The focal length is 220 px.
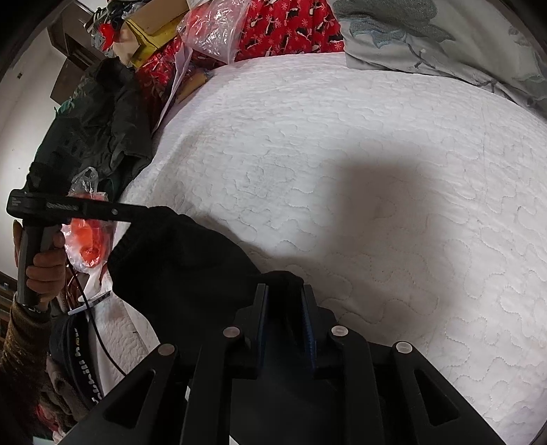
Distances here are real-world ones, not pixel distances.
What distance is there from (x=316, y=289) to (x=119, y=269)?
193 mm

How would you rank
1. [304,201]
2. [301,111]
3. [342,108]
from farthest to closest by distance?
[301,111]
[342,108]
[304,201]

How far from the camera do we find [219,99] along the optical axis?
14.67 inches

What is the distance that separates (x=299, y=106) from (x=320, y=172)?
114 millimetres

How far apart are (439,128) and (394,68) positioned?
0.126m

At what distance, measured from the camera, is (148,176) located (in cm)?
37.6

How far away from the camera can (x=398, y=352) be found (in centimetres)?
5.8

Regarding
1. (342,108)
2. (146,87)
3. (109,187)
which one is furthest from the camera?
(146,87)

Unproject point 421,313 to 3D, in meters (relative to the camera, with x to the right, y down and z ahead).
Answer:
(0.091, 0.055, 0.101)

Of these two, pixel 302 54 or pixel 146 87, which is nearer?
pixel 302 54

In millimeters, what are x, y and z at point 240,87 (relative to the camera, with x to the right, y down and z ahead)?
(-65, -260, 355)

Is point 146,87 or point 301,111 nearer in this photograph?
point 301,111

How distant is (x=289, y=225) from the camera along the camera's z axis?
0.172 metres

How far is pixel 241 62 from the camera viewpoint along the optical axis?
44.8 cm

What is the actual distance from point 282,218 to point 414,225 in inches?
4.06

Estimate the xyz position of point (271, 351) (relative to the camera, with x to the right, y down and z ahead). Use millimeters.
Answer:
(-2, 82, 120)

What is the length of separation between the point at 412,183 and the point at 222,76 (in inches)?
20.57

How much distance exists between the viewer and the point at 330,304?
0.133 m

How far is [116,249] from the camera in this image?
185mm

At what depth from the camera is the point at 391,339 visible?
0.342 feet

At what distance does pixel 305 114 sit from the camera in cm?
22.3

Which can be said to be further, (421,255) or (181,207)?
(181,207)

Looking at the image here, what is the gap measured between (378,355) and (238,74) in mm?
530
